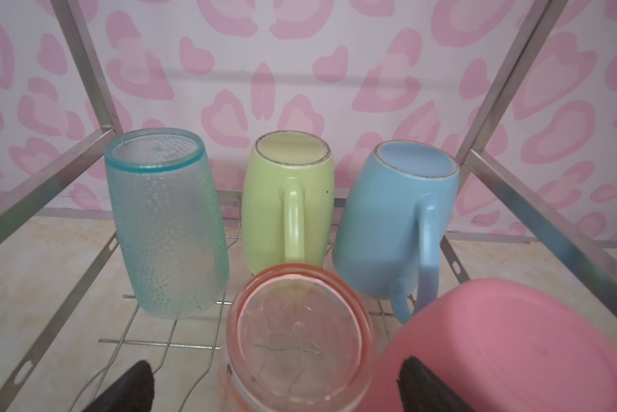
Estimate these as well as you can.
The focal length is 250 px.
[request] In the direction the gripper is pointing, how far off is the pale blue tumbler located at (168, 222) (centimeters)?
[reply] around 7.8 cm
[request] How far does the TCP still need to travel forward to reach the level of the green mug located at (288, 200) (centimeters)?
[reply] around 9.8 cm
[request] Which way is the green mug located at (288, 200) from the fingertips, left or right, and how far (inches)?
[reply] 0.4 in right
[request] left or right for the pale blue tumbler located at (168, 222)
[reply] left
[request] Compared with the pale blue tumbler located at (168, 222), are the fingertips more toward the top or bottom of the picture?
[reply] bottom
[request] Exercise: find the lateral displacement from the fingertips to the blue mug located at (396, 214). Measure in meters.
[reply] 0.085 m right
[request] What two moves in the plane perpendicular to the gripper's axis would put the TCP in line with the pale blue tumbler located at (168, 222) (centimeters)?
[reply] 6.2 cm left and 2.2 cm up
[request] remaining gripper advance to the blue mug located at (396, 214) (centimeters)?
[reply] around 9.7 cm
